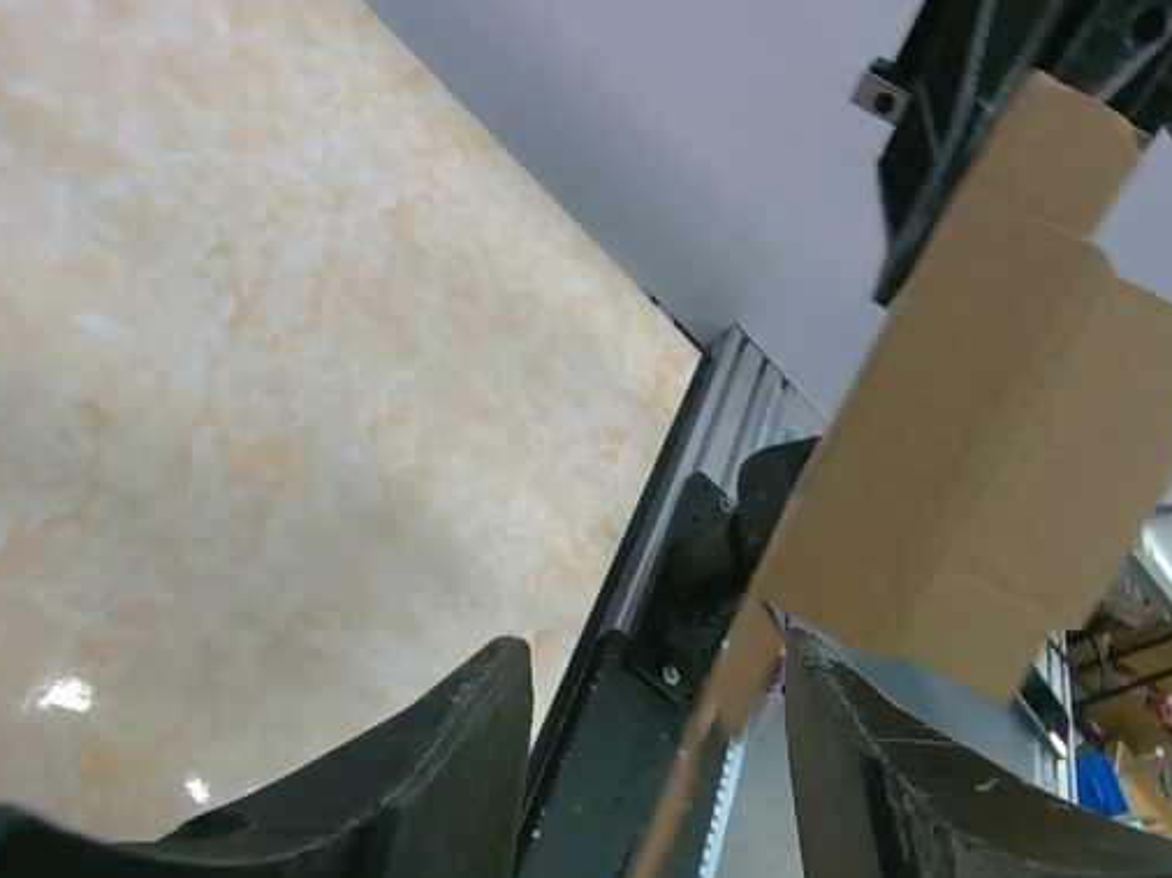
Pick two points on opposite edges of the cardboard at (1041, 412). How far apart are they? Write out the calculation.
Real span ≈ 5.3 cm
Edges: (886, 329), (1168, 480)
Apparent span = √((1168 - 886)² + (480 - 329)²) = 320 px
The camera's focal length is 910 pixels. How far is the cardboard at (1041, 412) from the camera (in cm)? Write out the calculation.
Distance from the camera = focal length · real span / apparent span = 910 · 5.3 / 320 = 15.1 cm
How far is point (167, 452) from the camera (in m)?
0.433
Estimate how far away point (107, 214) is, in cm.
46.1
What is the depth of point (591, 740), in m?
0.541
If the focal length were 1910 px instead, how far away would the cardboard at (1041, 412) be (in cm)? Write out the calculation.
Distance from the camera = focal length · real span / apparent span = 1910 · 5.3 / 320 = 31.6 cm
